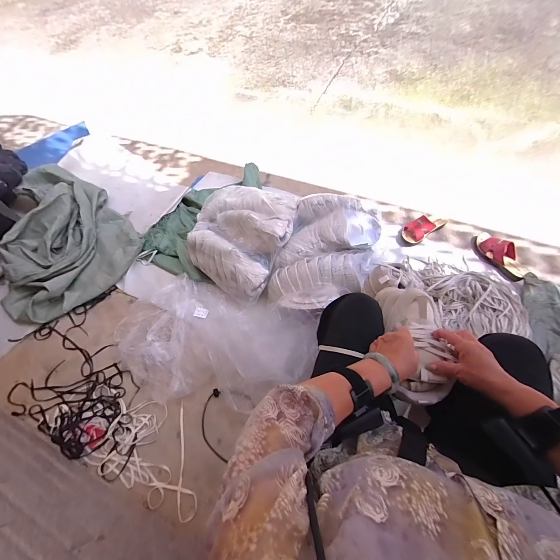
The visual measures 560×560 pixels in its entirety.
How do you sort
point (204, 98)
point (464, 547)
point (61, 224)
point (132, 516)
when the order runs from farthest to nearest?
point (204, 98), point (61, 224), point (132, 516), point (464, 547)

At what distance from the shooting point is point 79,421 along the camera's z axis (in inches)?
34.63

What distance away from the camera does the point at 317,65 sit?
2.168m

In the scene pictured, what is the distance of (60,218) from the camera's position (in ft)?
3.892

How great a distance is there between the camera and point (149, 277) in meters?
1.162

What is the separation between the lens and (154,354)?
3.108 feet

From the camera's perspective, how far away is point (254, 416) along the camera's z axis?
31.6 cm

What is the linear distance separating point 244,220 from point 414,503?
934 millimetres

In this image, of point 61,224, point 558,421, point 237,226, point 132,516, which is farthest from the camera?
point 61,224

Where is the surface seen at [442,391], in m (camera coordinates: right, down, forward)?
(0.289, 0.199, 0.479)

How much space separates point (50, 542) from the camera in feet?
1.709

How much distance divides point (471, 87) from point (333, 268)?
2.108 metres

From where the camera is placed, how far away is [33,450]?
0.763m

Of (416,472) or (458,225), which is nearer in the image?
(416,472)

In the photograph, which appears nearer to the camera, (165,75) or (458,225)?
(458,225)

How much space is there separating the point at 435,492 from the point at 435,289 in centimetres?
93.0

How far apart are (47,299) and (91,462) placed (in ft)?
2.109

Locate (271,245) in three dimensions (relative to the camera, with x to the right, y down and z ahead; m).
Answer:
(-0.032, -0.131, 1.016)

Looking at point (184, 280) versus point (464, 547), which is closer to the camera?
point (464, 547)

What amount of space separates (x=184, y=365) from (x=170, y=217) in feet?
2.362

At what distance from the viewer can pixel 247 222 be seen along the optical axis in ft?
3.361

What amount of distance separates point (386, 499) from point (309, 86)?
235.9cm

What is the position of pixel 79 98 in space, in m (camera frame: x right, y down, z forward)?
(-1.538, -1.386, 2.058)
